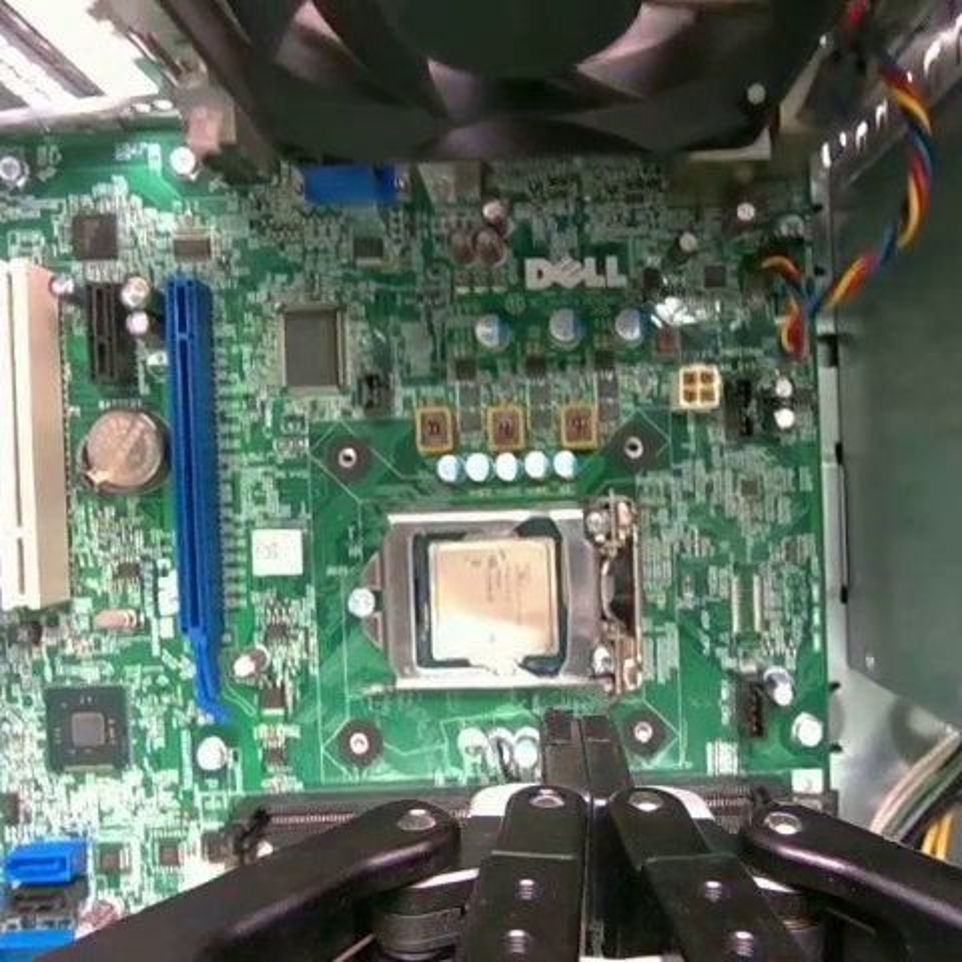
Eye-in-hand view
<question>will need to grip the round coin battery at (119, 449), how wide is it
[millimetres]</question>
<answer>~23 mm</answer>
<question>The green motherboard at (387, 303) — depth (millimetres)?</question>
<answer>~209 mm</answer>
